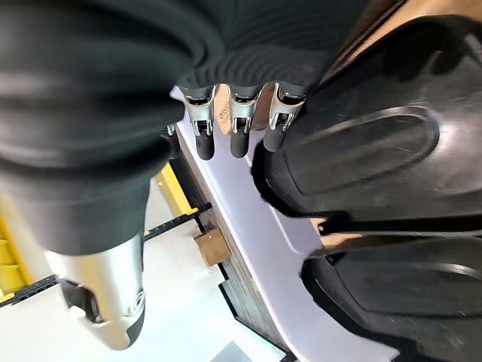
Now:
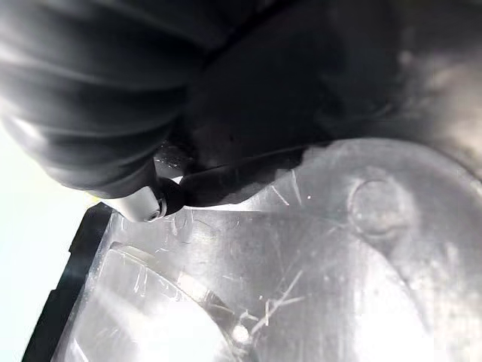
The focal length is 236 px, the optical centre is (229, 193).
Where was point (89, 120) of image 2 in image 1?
moved
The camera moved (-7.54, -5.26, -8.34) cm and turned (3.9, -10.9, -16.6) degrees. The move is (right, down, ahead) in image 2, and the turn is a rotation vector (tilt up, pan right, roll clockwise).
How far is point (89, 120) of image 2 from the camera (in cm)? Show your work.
Match in image 1: it moved, so can't triangulate
Depth ≈ 7.1 cm
